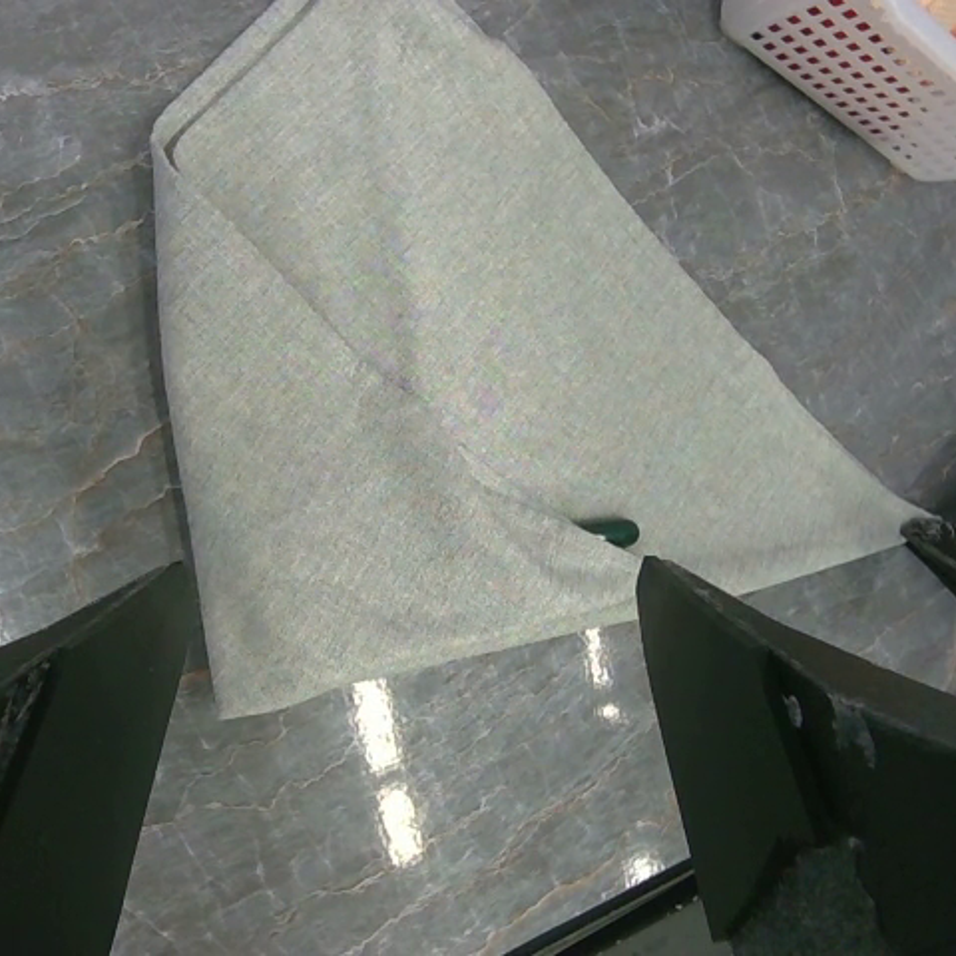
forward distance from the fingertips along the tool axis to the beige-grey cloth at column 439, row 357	199 mm
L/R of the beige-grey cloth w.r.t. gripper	right
